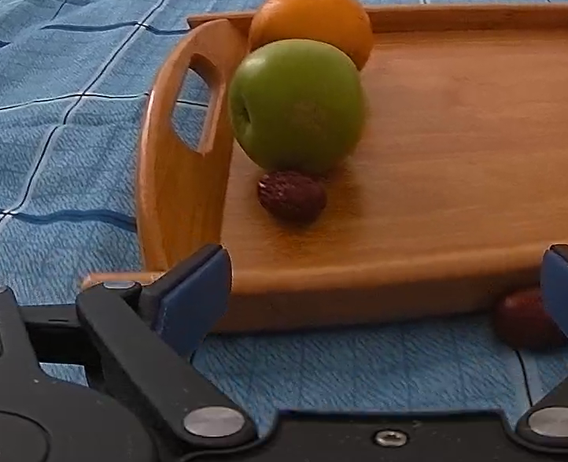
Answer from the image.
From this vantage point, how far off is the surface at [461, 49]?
About 0.353m
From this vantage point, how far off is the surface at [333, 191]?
About 0.255m
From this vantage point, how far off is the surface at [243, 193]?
About 0.259m
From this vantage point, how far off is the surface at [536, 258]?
About 0.185m
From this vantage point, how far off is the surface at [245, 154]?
About 0.279m
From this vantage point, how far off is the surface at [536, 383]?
About 0.175m
